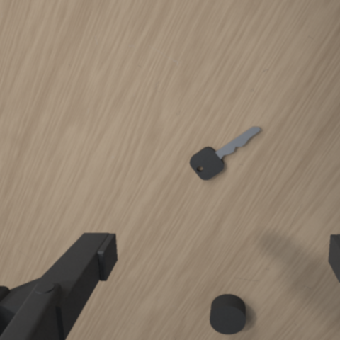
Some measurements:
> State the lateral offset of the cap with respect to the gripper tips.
The off-center distance of the cap from the gripper centerline is 0.3 centimetres to the right.
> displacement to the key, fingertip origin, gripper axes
For the tool tip to get to the key, move it 0.5 centimetres to the left, 0.9 centimetres up and 10.3 centimetres forward.
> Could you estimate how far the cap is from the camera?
The depth at the cap is 27.1 centimetres.
